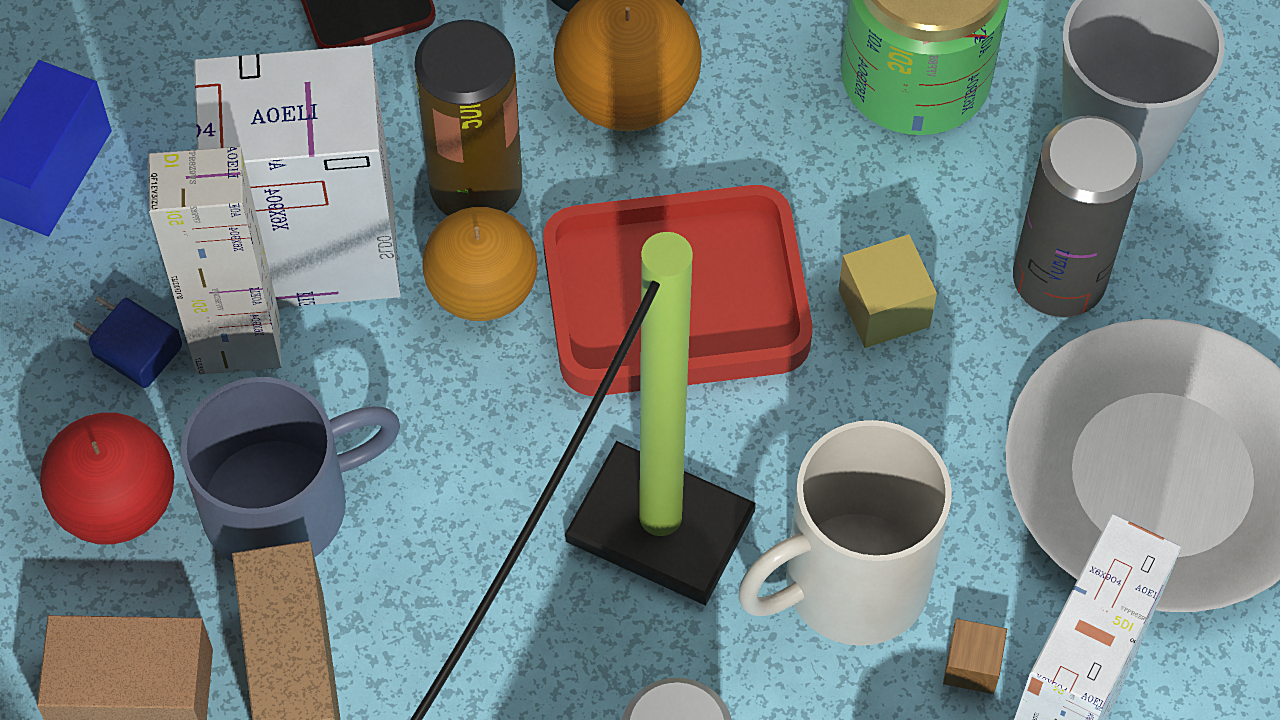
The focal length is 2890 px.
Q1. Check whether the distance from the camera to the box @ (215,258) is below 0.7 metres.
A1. no

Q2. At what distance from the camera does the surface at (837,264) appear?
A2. about 1.62 metres

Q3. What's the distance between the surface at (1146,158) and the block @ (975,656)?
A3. about 0.31 metres

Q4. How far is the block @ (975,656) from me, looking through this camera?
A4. about 1.49 metres

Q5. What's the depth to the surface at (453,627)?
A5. about 1.52 metres

